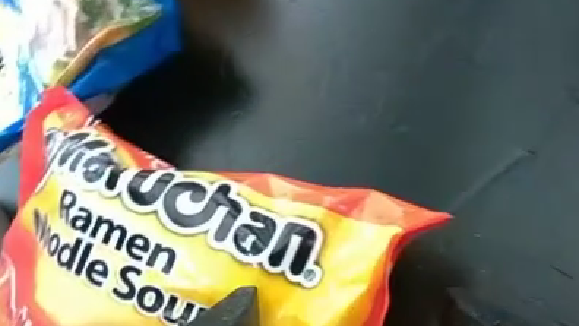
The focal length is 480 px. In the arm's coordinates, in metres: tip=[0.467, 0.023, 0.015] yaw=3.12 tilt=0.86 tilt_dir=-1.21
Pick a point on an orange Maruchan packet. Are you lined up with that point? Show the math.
Orange Maruchan packet: pixel (202, 274)
Where the gripper would land if it went straight down: (352, 308)
Gap right in the image: about -0.028 m
Gap up in the image: about 0.005 m
Image right, in the arm's axes = (cos(yaw), sin(yaw)) = (cos(3.12), sin(3.12)) = (-1.000, 0.022)
Image up, in the arm's axes = (-sin(yaw), cos(yaw)) = (-0.022, -1.000)
Move = gap right * image right + gap up * image up = -0.028 * (-1.000, 0.022) + 0.005 * (-0.022, -1.000) = (0.028, -0.006) m
Target = tip + move = (0.467, 0.023) + (0.028, -0.006) = (0.495, 0.017) m
Length of the move = sqrt(0.028^2 + (-0.006)^2) = 0.029 m
Lined up (within 0.02 m)? 0.029 >= 0.02, so no
